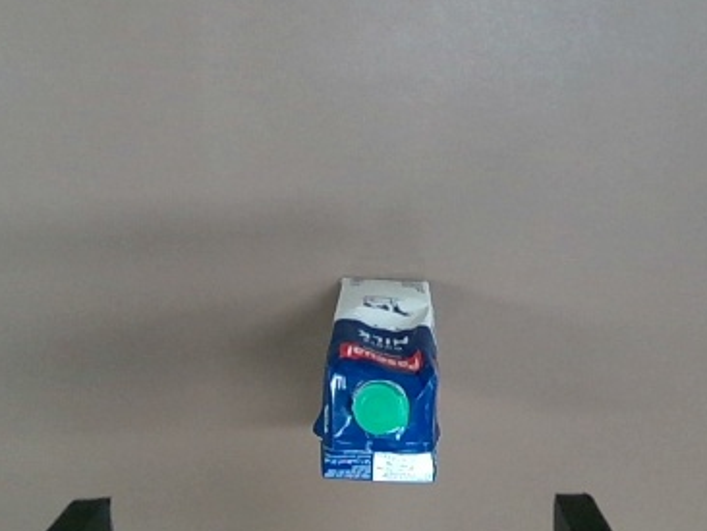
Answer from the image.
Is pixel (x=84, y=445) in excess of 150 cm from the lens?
no

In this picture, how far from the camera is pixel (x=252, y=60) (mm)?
Around 614 mm.

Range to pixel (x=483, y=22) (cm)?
60.2 cm from the camera.

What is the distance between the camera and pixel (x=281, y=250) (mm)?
647 mm.

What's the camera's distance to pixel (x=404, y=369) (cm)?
Looks like 47.5 cm.

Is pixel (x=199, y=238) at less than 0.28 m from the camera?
no

